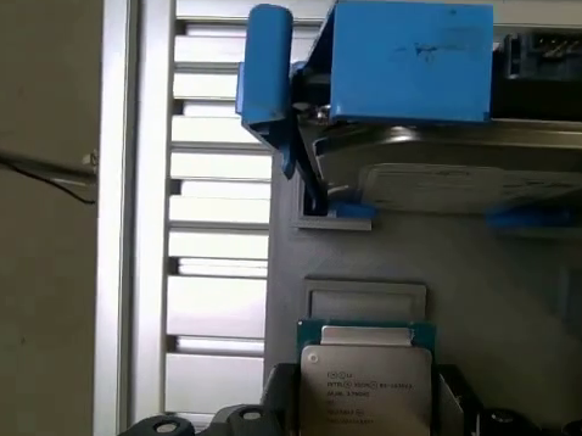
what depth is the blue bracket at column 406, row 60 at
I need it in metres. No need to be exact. About 0.08m
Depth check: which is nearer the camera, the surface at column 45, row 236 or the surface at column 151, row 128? The surface at column 151, row 128
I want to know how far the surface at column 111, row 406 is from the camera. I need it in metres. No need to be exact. About 0.24m
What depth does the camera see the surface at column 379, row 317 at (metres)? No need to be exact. About 0.21m
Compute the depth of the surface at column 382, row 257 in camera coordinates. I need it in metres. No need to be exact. About 0.23m
